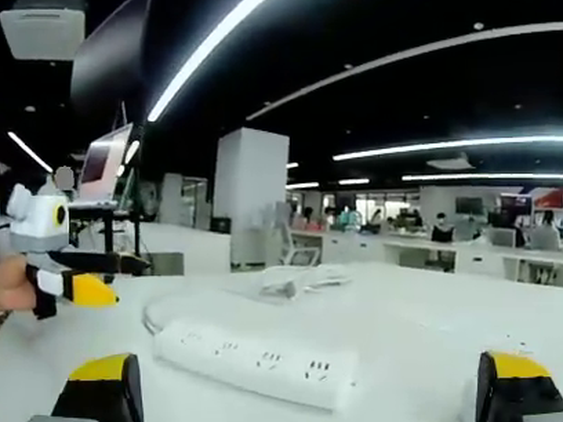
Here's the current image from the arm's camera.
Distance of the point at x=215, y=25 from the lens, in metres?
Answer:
2.267
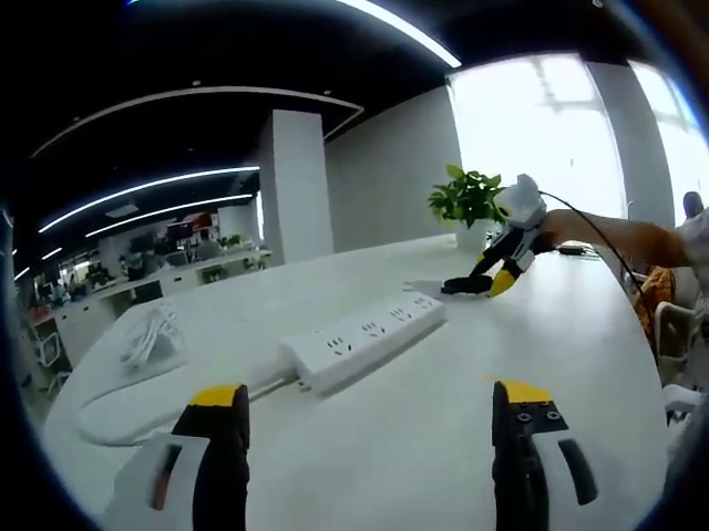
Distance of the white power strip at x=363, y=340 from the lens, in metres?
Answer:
0.226
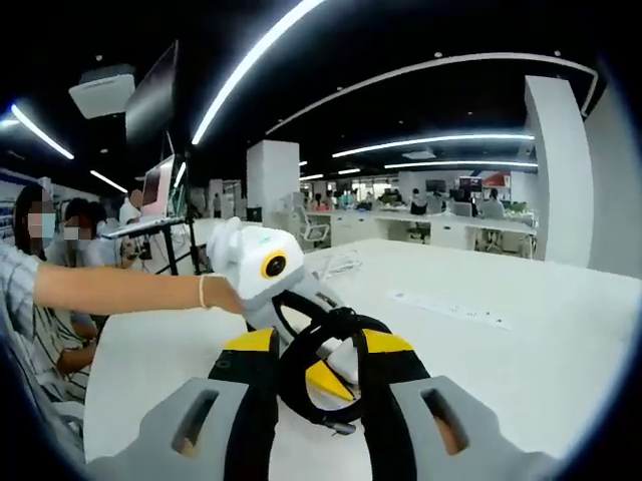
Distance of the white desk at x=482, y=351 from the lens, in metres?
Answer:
0.203
